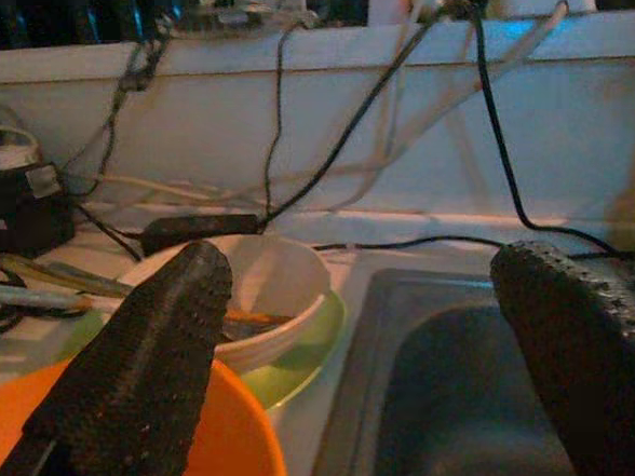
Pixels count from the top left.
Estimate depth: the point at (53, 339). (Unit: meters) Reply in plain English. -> It's 0.386m away.
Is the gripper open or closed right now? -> Open
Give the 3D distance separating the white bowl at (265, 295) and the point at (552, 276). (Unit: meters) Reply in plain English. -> Looks like 0.307m.
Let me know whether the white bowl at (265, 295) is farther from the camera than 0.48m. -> No.
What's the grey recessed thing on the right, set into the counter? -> It's a sink basin.
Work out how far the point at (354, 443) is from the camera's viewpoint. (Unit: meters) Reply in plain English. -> Around 0.270m.
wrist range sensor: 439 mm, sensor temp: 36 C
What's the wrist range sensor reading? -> 439 mm
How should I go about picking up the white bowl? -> Pinch it by the rim and lift slowly, keeping it level and clear of the cables behind it.
